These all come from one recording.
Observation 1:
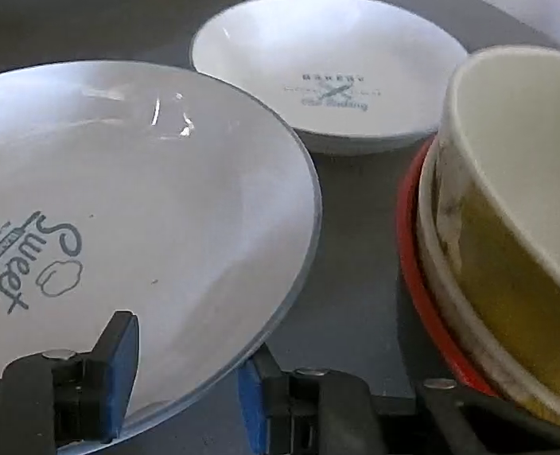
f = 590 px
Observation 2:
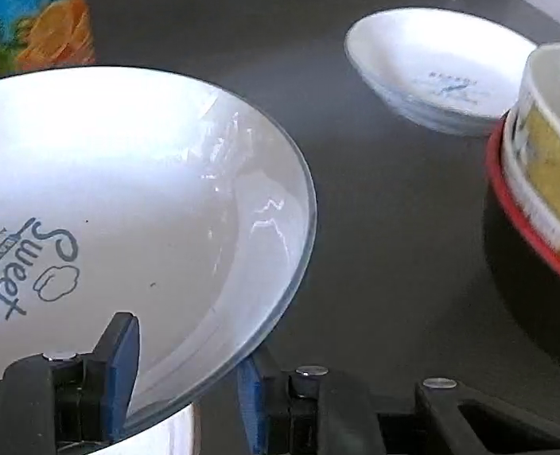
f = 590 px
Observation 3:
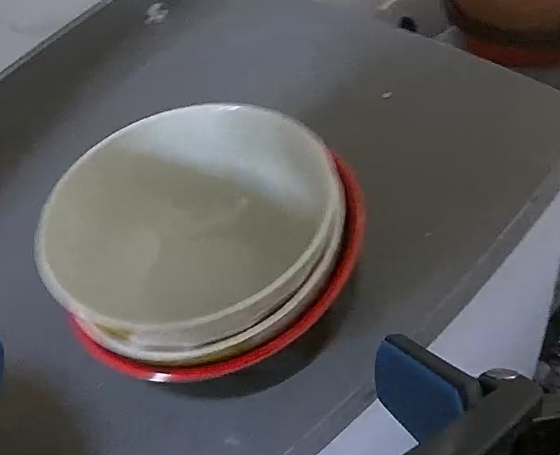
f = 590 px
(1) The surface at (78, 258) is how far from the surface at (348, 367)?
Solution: 15.7 cm
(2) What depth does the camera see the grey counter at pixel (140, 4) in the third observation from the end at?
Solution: 44.0 cm
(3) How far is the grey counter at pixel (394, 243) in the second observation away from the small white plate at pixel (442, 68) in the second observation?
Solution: 20.1 cm
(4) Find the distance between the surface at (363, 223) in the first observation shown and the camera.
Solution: 28.7 cm
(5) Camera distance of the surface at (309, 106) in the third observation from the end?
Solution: 34.2 cm
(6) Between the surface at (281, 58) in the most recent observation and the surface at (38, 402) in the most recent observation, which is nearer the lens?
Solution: the surface at (38, 402) in the most recent observation
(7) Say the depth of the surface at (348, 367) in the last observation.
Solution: 32.2 cm
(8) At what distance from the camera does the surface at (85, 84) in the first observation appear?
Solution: 22.5 cm
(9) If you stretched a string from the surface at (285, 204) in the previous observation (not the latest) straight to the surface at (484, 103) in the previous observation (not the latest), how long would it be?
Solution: 30.2 cm
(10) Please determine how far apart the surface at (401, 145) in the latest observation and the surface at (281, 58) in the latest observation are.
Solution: 16.6 cm
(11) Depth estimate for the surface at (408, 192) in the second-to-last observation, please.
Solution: 35.1 cm
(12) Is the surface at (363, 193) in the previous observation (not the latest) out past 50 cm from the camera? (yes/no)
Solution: no
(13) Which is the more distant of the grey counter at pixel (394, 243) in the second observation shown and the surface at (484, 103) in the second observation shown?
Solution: the surface at (484, 103) in the second observation shown
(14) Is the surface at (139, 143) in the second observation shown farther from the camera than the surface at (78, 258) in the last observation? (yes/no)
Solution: no
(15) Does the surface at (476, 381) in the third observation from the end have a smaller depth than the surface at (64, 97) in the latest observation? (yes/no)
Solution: yes
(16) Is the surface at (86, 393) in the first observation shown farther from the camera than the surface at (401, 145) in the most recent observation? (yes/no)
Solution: no
